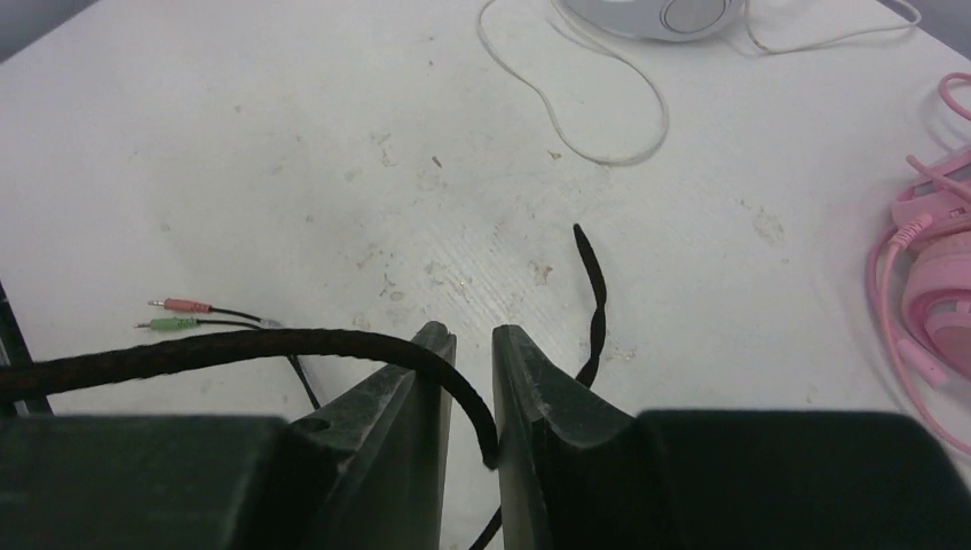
Q1. which way should the gripper go, right or left, to give the pink headset at (x=929, y=229) more room?
A1. Left.

Q2. Considering only straight-line distance, is the earcup at (x=936, y=308) more than 100 millimeters from the gripper's fingertips? Reply YES or NO.
A2. YES.

